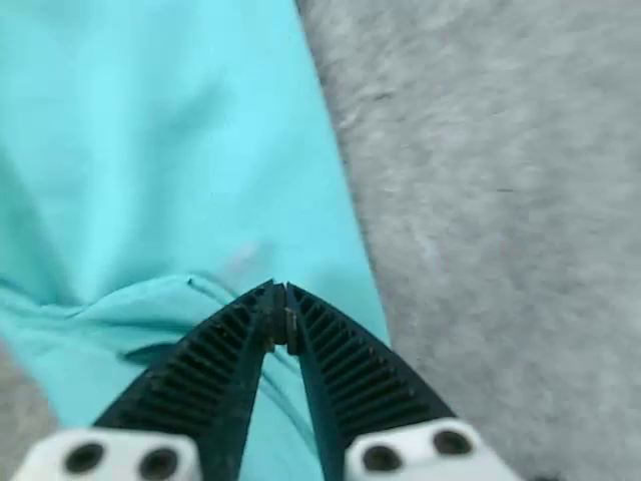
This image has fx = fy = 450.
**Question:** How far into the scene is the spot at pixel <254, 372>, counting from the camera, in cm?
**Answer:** The camera is 11.0 centimetres from the spot at pixel <254, 372>.

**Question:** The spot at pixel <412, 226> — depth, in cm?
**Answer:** Around 16.2 centimetres.

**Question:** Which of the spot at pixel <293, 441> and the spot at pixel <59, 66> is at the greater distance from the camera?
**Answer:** The spot at pixel <293, 441> is farther.

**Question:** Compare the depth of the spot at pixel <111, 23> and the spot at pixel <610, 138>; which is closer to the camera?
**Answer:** The spot at pixel <111, 23> is closer.

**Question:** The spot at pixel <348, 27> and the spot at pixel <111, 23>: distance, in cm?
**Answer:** ~7.0 centimetres

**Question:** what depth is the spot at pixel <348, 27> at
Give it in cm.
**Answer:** The depth is 13.9 centimetres.

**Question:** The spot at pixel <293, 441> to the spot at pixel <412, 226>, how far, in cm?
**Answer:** Straight line: 9.5 centimetres.

